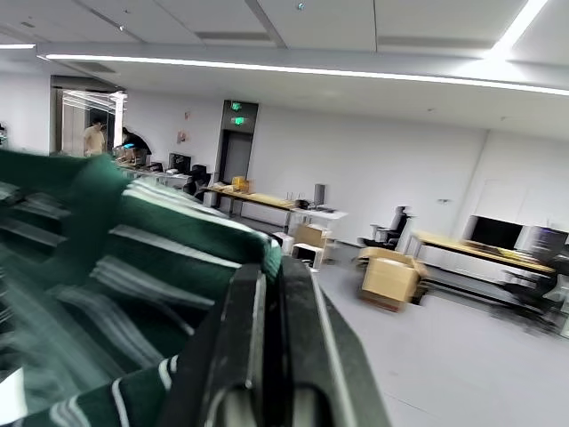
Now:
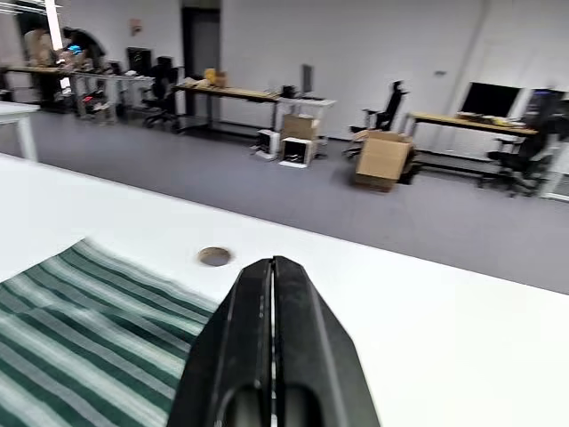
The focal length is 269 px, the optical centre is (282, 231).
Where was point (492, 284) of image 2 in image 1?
out of view
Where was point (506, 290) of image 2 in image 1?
out of view
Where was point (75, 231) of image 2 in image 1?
out of view
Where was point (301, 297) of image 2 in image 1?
on the gripper
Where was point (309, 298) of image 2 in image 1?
on the gripper
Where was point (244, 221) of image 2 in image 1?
out of view
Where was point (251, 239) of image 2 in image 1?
out of view
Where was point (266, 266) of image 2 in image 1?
on the gripper
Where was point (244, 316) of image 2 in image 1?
on the gripper
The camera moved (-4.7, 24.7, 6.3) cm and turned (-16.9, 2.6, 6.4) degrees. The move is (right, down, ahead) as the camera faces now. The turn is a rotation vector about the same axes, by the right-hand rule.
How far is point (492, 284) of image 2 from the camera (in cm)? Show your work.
Match in image 1: out of view, so can't triangulate
Depth ≈ 37.3 cm
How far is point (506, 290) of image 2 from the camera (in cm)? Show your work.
Match in image 1: out of view, so can't triangulate
Depth ≈ 36.4 cm
